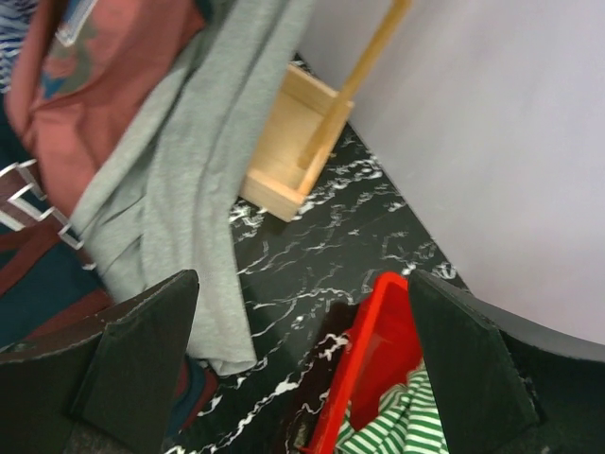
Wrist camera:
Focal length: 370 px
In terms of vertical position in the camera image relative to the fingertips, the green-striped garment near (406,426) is further down.
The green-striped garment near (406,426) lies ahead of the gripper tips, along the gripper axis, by 0.9cm.
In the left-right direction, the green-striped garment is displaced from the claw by 10.6cm to the right.
